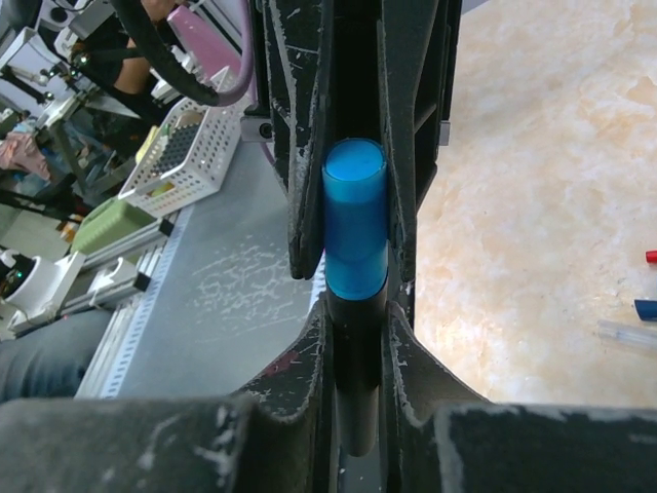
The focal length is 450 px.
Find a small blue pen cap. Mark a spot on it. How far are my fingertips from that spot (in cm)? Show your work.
Where the fingertips would meet: pixel (363, 311), depth ~ 14.9 cm
Small blue pen cap: pixel (354, 169), depth ~ 9.8 cm
Forward = object depth - fingertip depth = 9.8 - 14.9 = -5.1 cm
Right of the fingertips ~ -0.1 cm
Down from the fingertips ~ -3.8 cm
Distance = sqrt(forward**2 + right**2 + down**2) = sqrt((-5.1)**2 + (-0.1)**2 + (-3.8)**2) = 6.4 cm
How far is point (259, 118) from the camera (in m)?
0.162
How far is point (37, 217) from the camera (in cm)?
413.3
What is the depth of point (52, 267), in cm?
89.4
